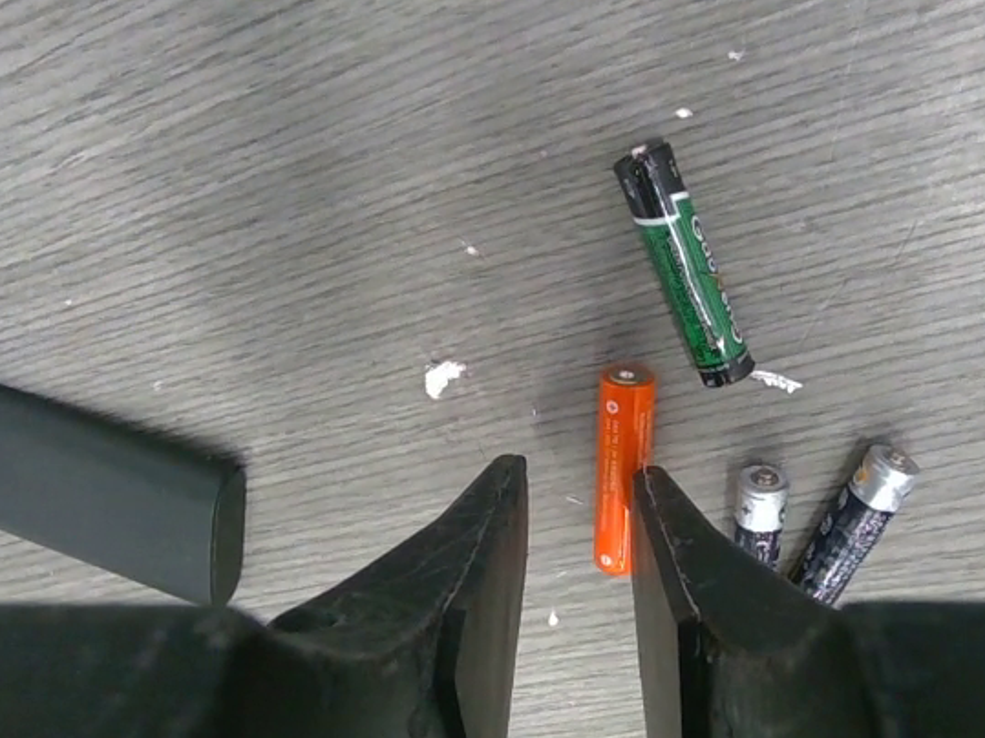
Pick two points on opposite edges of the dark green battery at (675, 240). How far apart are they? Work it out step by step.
Physical size ≈ 4.3 cm
Endpoints: (637, 146), (733, 383)
Apparent size = sqrt((733 - 637)^2 + (383 - 146)^2) = 256 px
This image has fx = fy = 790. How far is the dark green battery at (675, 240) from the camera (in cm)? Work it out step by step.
Distance from the camera = focal length * physical size / apparent size = 790 * 4.3 / 256 = 13.3 cm
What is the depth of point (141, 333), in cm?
16.2
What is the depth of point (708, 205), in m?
0.136
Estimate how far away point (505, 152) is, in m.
0.137
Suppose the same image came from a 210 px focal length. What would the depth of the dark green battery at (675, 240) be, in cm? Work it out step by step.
Distance from the camera = focal length * physical size / apparent size = 210 * 4.3 / 256 = 3.5 cm
